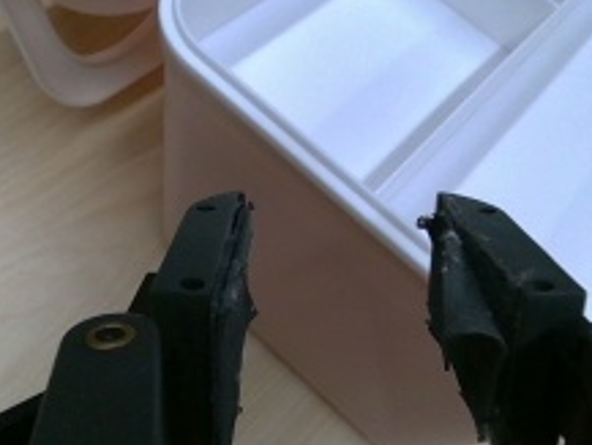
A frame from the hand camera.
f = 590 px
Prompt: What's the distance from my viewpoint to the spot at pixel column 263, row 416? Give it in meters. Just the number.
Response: 0.235

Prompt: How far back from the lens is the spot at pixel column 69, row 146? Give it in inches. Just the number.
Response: 10.6

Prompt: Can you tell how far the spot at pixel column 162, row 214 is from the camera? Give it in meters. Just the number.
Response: 0.264

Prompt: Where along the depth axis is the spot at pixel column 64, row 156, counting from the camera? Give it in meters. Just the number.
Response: 0.267

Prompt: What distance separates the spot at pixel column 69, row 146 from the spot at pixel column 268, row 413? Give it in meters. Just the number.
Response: 0.148

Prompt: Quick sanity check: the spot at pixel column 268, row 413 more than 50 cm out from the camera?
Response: no

